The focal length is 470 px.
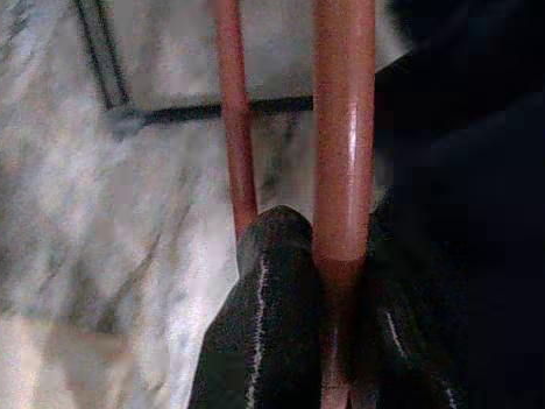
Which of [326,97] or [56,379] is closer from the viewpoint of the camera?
[326,97]

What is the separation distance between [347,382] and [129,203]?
0.736 meters

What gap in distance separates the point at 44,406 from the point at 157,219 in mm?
314

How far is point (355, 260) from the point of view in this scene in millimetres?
75

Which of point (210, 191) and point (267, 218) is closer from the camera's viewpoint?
point (267, 218)

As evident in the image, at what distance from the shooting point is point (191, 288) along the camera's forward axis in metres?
0.739

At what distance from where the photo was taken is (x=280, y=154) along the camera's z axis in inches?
32.49

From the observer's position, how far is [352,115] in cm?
6.8

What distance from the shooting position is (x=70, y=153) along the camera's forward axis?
0.798 metres

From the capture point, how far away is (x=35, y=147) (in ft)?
2.618

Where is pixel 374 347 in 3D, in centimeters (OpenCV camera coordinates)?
(1.4, 2.0, 6.5)

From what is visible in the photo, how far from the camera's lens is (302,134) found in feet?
2.763

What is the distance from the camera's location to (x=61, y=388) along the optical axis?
68.2 cm

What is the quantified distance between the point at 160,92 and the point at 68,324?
0.413 m

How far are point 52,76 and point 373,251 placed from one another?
0.898 metres

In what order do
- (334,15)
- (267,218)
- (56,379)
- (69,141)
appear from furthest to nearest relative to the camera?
(69,141), (56,379), (267,218), (334,15)

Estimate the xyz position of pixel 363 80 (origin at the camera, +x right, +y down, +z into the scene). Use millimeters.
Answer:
(13, -18, 67)

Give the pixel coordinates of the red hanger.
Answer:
[344,105]
